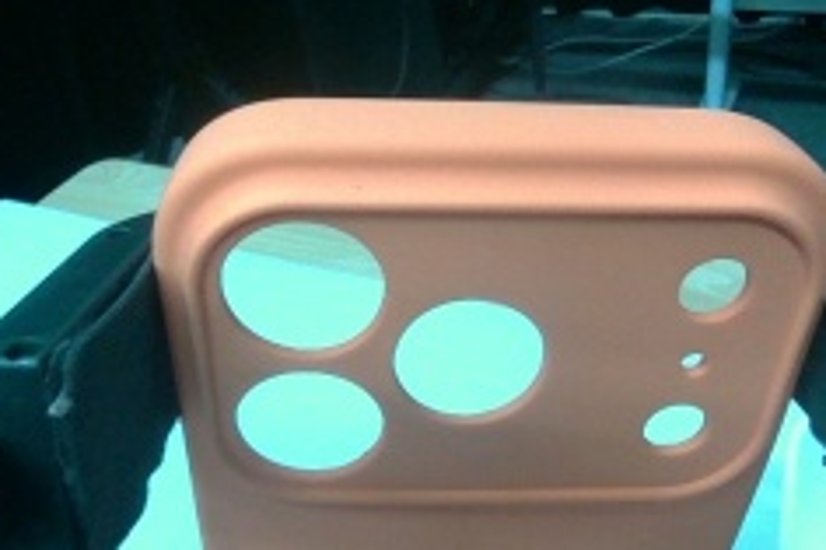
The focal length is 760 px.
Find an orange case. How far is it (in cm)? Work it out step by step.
Location: (516, 520)
Edges: (176, 366), (796, 366)
Size in pixels = 796 − 176 = 620 px
True size ≈ 6.9 cm
Depth = focal length × true size / size in pixels = 760 × 6.9 / 620 = 8.5 cm
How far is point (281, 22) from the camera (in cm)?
145.1
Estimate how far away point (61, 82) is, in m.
1.388
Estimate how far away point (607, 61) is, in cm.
196.6
